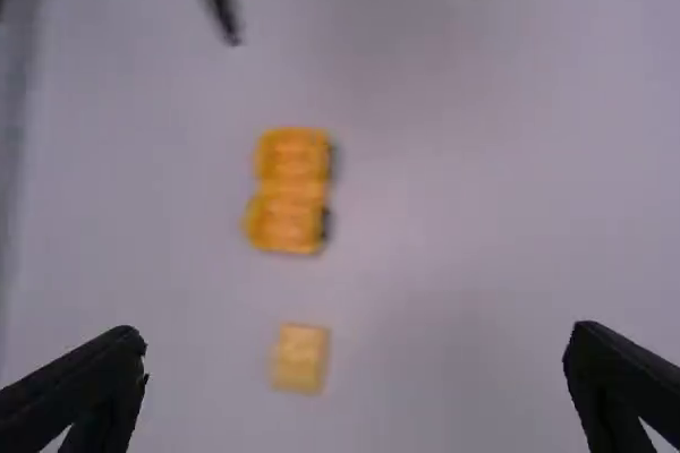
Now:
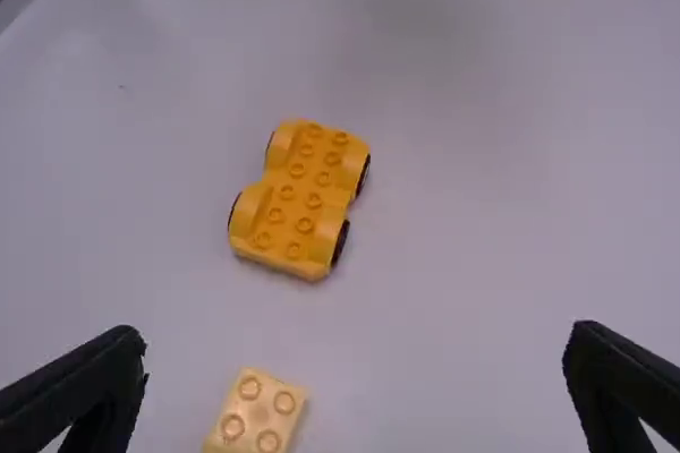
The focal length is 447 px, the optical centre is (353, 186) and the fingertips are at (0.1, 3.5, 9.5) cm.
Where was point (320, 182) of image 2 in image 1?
[298, 181]
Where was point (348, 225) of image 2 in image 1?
[327, 211]
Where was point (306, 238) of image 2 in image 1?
[298, 228]
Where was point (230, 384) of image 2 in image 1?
[276, 335]
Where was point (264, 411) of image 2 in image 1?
[300, 349]
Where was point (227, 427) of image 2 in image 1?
[281, 362]
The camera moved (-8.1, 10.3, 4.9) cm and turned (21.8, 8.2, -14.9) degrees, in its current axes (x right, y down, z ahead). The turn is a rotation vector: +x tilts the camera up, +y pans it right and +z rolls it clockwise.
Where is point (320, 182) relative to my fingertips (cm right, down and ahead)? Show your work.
In image 1: (298, 181)
Lens distortion: small
Corrected for the turn = (298, 181) rotated by (-21.8, -8.2, 14.9) degrees = (205, 335)
Disparity in y = 335 − 182 = 153 px
Pixels from centre = 335 − 186 = 149 px
Depth = (focal length × move down − pixels from centre × move ahead) ÷ disparity = (447 × 10.3 − 149 × 4.9) ÷ 153 = (4604.1 − 730.1) ÷ 153 = 3874 ÷ 153 = 25.3 cm
Right of the camera = (x − centre x) × depth ÷ focal length = (320 − 353) × 25.3 ÷ 447 = -1.9 cm
Down from the camera = (y − centre y) × depth ÷ focal length = (182 − 186) × 25.3 ÷ 447 = -0.2 cm
Offset = (right, down, depth) − fingertips = (-1.9, -0.2, 25.3) − (0.1, 3.5, 9.5) = (-2.0, -3.7, 15.8) cm
If I closed now, would that point be between the fingertips? no
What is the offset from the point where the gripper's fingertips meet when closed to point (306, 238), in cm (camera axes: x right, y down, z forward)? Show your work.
In image 1: (298, 228)
Lens distortion: small
Corrected for the turn = (298, 228) rotated by (-21.8, -8.2, 14.9) degrees = (186, 390)
Disparity in y = 390 − 238 = 152 px
Pixels from centre = 390 − 186 = 204 px
Depth = (focal length × move down − pixels from centre × move ahead) ÷ disparity = (447 × 10.3 − 204 × 4.9) ÷ 152 = (4604.1 − 999.6) ÷ 152 = 3604.5 ÷ 152 = 23.7 cm
Right of the camera = (x − centre x) × depth ÷ focal length = (306 − 353) × 23.7 ÷ 447 = -2.5 cm
Down from the camera = (y − centre y) × depth ÷ focal length = (238 − 186) × 23.7 ÷ 447 = 2.8 cm
Offset = (right, down, depth) − fingertips = (-2.5, 2.8, 23.7) − (0.1, 3.5, 9.5) = (-2.6, -0.7, 14.2) cm
If I closed now, would that point be between the fingertips? no
